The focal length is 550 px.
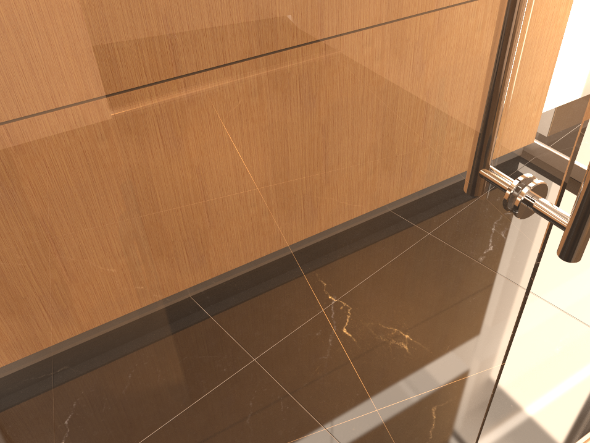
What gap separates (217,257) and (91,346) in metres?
0.11

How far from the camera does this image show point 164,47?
0.98 ft

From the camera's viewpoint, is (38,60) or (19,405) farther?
(19,405)

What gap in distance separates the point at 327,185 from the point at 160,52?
17 cm

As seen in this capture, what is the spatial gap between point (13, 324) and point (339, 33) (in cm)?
28

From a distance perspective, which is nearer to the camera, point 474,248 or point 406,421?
point 474,248

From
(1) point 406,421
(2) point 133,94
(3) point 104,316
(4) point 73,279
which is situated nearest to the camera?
(2) point 133,94

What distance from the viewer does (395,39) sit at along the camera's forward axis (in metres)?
0.38

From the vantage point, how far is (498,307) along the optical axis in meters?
0.72

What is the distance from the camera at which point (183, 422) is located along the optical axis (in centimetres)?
49

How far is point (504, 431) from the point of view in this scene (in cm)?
171

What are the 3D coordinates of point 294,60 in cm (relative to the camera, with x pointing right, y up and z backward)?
(0, 10, -35)

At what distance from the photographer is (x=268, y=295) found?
459 millimetres

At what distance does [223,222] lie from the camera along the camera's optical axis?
1.28 feet

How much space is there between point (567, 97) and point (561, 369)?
163 centimetres

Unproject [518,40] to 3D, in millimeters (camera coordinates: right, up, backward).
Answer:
(184, 149, -449)

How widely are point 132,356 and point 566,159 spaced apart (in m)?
0.49

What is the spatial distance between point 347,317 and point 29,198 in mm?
326

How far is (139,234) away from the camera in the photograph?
0.36 metres

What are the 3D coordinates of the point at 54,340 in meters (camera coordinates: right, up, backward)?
(-0.16, -0.08, -0.37)

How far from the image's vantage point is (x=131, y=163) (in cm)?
33

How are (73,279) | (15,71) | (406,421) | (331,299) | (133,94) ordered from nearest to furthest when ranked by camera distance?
(15,71) → (133,94) → (73,279) → (331,299) → (406,421)

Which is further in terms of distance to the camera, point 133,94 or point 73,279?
point 73,279
